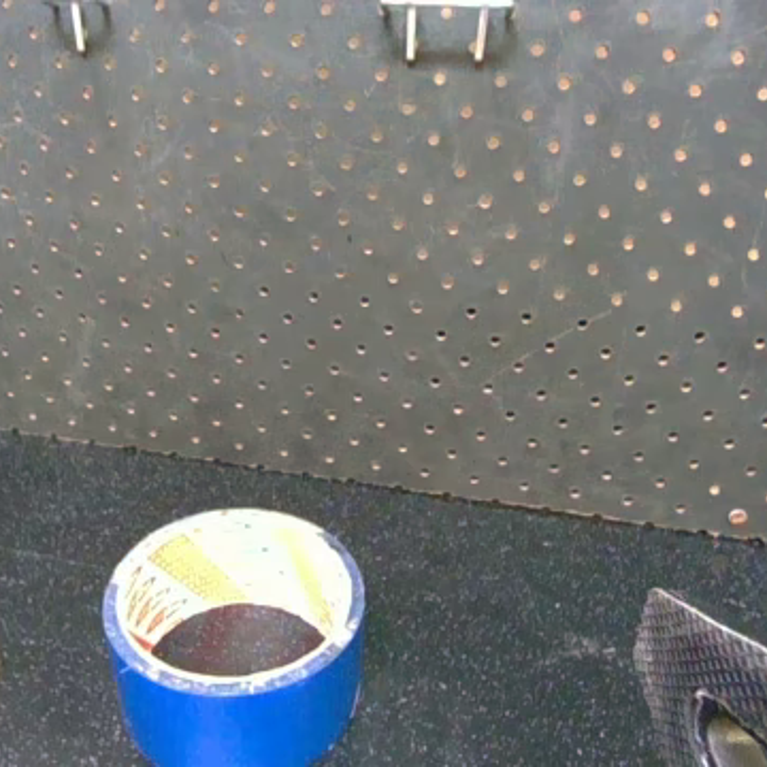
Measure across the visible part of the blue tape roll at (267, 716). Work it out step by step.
Real span ≈ 8.5 cm
Edges: (107, 638), (361, 638)
Apparent span = 361 - 107 = 254 px
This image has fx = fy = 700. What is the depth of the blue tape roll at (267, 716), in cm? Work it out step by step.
Distance = focal length · real span / apparent span = 700 · 8.5 / 254 = 23.4 cm
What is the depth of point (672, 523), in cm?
35.1
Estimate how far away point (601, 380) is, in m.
0.330
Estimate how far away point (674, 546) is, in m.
0.343
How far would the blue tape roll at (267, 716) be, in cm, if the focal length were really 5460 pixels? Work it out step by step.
Distance = focal length · real span / apparent span = 5460 · 8.5 / 254 = 182.7 cm
